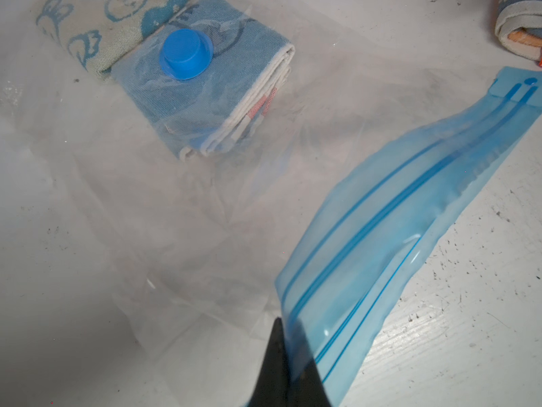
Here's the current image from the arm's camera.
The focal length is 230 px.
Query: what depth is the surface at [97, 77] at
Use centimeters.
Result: approximately 26.2 cm
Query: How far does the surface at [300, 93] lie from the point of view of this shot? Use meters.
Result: approximately 0.240 m
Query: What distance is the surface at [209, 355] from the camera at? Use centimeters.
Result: approximately 20.0 cm
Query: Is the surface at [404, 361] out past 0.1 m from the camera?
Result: yes
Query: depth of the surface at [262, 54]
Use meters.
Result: approximately 0.220 m
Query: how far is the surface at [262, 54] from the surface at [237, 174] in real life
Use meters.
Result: approximately 0.112 m
